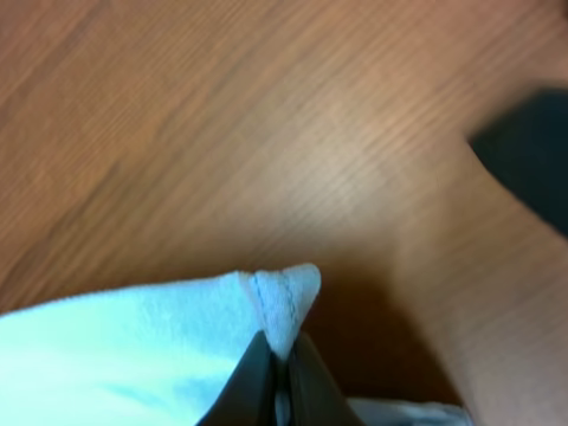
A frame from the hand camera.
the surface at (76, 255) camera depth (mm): 252
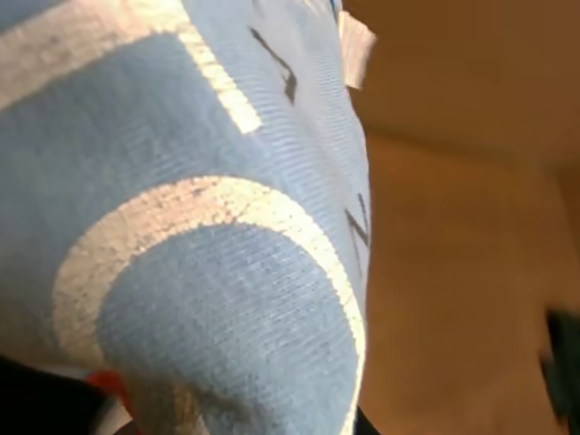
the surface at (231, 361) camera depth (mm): 62
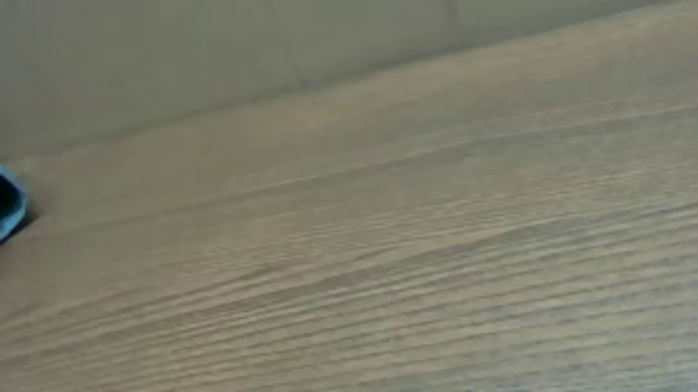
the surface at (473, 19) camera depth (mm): 611
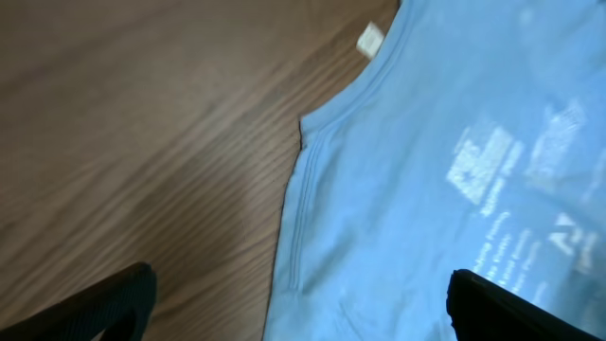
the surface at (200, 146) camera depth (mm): 270
